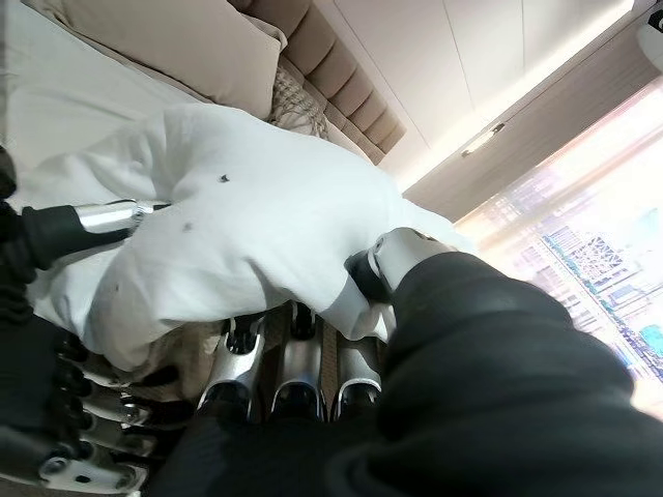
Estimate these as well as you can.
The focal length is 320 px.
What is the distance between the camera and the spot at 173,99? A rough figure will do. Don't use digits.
Seven hundred thirty-three millimetres
